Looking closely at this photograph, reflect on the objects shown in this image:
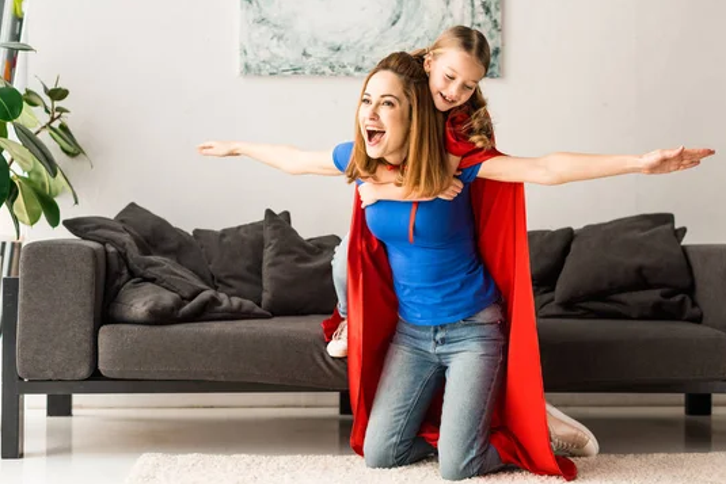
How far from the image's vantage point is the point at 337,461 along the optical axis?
306 cm

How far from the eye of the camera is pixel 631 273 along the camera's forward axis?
3.76m

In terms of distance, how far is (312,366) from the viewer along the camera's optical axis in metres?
3.18

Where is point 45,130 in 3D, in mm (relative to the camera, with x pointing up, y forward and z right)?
(479, 4179, -1368)

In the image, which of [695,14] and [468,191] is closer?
[468,191]

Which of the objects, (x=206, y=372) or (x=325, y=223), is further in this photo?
(x=325, y=223)

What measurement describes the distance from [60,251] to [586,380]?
5.88 feet

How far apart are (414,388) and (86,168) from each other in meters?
2.02

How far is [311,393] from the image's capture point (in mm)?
4345

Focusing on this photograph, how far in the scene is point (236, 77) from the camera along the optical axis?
14.1 feet

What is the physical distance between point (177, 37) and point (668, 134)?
2.24m

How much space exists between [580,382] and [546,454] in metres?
0.49

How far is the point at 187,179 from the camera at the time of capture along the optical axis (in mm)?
4289

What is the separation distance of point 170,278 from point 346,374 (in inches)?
29.6

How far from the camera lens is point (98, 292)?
10.6 ft

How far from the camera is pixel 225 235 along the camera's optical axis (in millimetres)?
3983

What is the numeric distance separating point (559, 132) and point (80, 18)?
2.17m

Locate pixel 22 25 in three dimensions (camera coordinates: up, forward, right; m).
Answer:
(1.02, 4.55, -1.60)

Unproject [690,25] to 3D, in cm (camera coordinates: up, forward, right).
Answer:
(98, 440, 147)

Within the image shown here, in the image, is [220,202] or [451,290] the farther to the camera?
[220,202]

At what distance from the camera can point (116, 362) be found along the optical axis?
3170 mm
